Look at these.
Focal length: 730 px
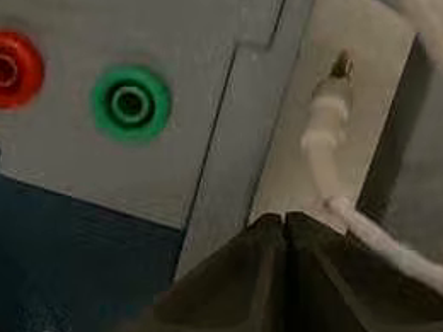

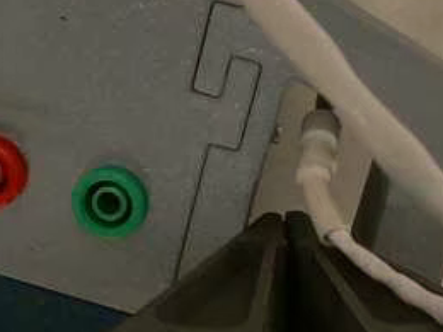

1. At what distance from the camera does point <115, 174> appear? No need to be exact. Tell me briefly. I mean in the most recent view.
Point <115, 174> lies at roughly 13 cm from the camera.
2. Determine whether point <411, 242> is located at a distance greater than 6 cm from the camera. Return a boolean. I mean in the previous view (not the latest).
true
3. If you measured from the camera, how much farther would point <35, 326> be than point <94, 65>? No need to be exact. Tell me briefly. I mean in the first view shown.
The range offset of point <35, 326> beyond point <94, 65> is 2 cm.
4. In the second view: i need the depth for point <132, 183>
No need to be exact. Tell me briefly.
Looking through the camera, point <132, 183> is about 13 cm away.
